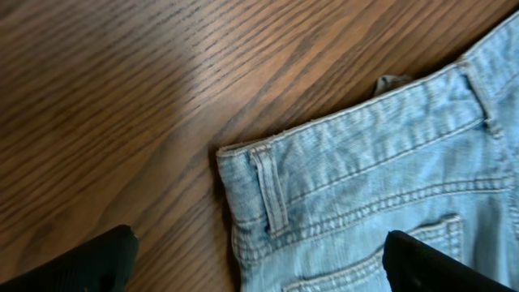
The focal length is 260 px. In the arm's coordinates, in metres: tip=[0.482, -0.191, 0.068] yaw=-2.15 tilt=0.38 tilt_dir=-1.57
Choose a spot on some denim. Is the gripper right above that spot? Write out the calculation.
Denim: at (401, 165)
Spot straight below the gripper: (229, 188)
Offset right in the picture ≈ 0.113 m
Offset up in the picture ≈ 0.004 m
Picture right, in the arm's axes = (cos(yaw), sin(yaw)) = (cos(-2.15), sin(-2.15)) = (-0.547, -0.837)
Picture up, in the arm's axes = (-sin(yaw), cos(yaw)) = (0.837, -0.547)
Move = offset right × picture right + offset up × picture up = 0.113 × (-0.547, -0.837) + 0.004 × (0.837, -0.547) = (-0.058, -0.097) m
Target = tip + move = (0.482, -0.191) + (-0.058, -0.097) = (0.424, -0.288) m
Length of the move = √((-0.058)² + (-0.097)²) = 0.113 m
Lined up (within 0.02 m)? 0.113 ≥ 0.02, so no
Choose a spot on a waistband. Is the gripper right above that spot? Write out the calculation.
Waistband: at (278, 169)
Spot straight below the gripper: (229, 188)
Offset right in the picture ≈ 0.028 m
Offset up in the picture ≈ 0.009 m
Picture right, in the arm's axes = (cos(yaw), sin(yaw)) = (cos(-2.15), sin(-2.15)) = (-0.547, -0.837)
Picture up, in the arm's axes = (-sin(yaw), cos(yaw)) = (0.837, -0.547)
Move = offset right × picture right + offset up × picture up = 0.028 × (-0.547, -0.837) + 0.009 × (0.837, -0.547) = (-0.008, -0.028) m
Target = tip + move = (0.482, -0.191) + (-0.008, -0.028) = (0.474, -0.219) m
Length of the move = √((-0.008)² + (-0.028)²) = 0.029 m
Lined up (within 0.02 m)? 0.029 ≥ 0.02, so no
